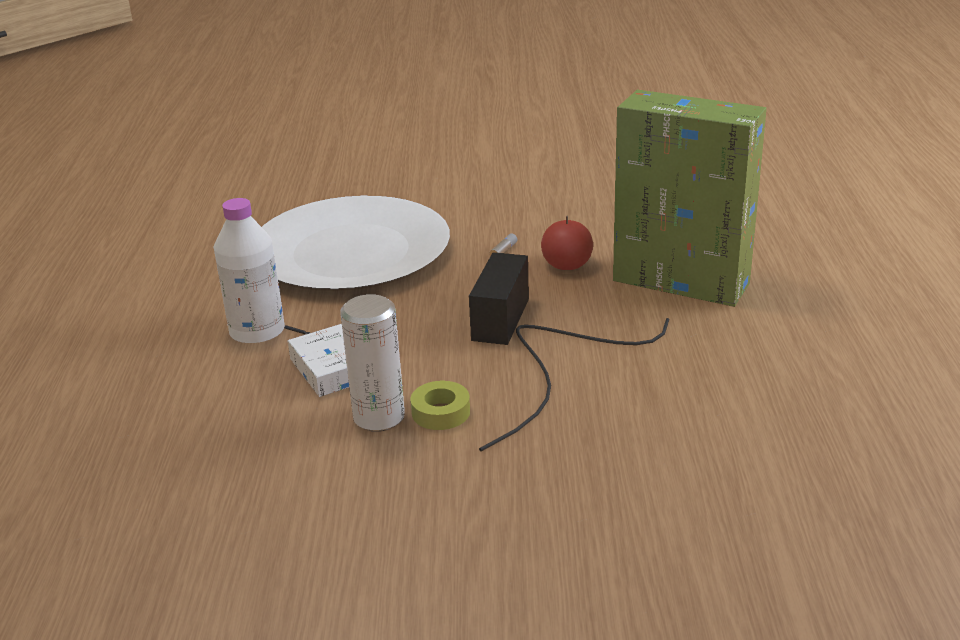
The direct distance between the box seen at (321, 359) and the plate seen at (355, 241) works out to 0.32 metres.
The direct distance between the spot at (352, 341) and the battery seen at (505, 244) works out to 0.41 metres.
The direct distance between the spot at (28, 162) and the spot at (217, 155) works out to 0.30 metres.
The direct distance between the spot at (605, 154) and the spot at (240, 419) works out to 0.78 metres.
The direct distance between the spot at (405, 349) and the spot at (318, 348) works out to 0.10 metres.
Measured from the camera, the plate seen at (355, 241) is 1.51 metres away.
In this image, the depth of the battery seen at (505, 244) is roughly 1.46 metres.
The image puts the box seen at (321, 359) at a depth of 1.23 metres.
